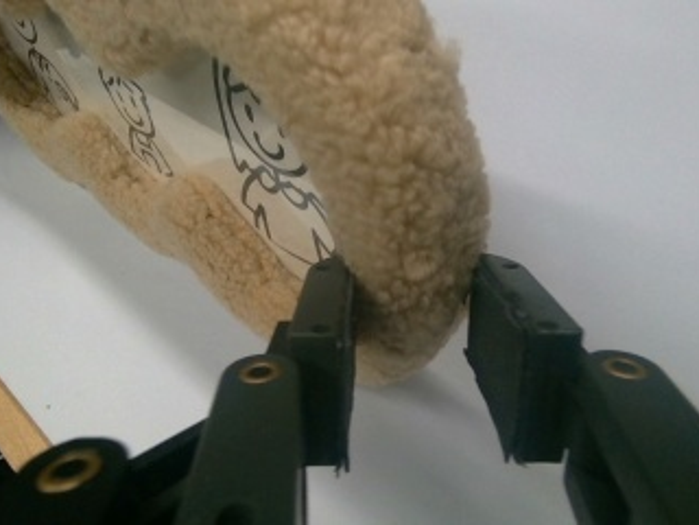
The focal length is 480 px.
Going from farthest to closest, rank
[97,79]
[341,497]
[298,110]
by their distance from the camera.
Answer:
[97,79], [341,497], [298,110]

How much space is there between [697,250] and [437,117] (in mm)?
130

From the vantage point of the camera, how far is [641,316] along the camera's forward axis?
15.0 cm

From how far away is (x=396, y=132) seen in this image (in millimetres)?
79

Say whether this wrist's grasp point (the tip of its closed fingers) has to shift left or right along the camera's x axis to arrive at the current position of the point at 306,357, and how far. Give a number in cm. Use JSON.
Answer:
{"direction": "left", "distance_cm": 2.0}

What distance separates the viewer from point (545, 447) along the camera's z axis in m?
0.07

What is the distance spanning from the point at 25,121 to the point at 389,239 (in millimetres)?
225

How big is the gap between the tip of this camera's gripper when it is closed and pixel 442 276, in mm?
21

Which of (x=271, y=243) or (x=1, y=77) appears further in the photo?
(x=1, y=77)

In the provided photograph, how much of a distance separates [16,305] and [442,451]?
0.20 meters

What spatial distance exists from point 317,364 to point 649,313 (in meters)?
0.13

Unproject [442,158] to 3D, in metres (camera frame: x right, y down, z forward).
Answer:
(0.016, -0.018, 0.082)

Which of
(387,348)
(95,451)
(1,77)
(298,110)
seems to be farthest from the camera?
(1,77)

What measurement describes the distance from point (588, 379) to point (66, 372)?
19.7cm

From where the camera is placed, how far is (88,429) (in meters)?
0.18

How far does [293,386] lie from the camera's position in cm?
6.7

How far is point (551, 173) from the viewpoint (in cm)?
18.6

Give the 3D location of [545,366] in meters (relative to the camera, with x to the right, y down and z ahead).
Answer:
(0.030, 0.016, 0.070)

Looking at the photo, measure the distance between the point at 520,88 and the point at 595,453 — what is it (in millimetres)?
189

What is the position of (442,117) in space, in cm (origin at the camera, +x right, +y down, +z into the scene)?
(1.6, -2.5, 8.1)

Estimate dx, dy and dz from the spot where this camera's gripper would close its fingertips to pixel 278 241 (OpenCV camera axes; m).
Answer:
(-0.036, -0.013, 0.036)

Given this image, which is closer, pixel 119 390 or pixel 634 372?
pixel 634 372

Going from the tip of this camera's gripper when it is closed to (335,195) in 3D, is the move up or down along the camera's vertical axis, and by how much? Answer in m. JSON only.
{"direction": "up", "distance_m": 0.019}

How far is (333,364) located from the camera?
0.07 meters

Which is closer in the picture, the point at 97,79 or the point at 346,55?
the point at 346,55

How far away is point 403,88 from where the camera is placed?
0.254 feet

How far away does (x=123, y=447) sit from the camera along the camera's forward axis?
61 millimetres
